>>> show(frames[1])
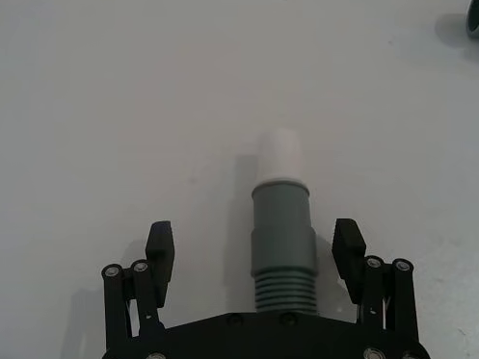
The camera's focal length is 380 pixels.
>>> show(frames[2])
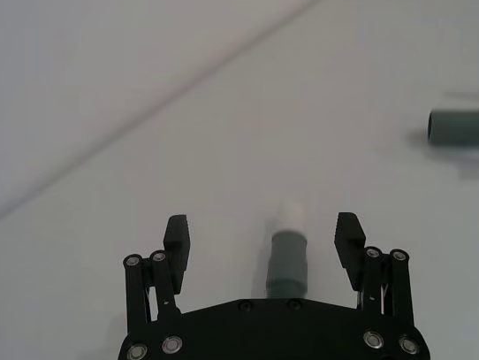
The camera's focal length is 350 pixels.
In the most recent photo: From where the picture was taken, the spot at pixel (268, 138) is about 34.8 centimeters away.
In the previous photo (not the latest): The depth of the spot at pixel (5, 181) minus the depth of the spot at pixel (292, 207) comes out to 4.4 centimeters.
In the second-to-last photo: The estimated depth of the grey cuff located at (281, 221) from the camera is 15.2 centimeters.
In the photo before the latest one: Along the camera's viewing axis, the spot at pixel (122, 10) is 25.8 centimeters out.
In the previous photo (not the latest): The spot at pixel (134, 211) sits 18.1 centimeters from the camera.
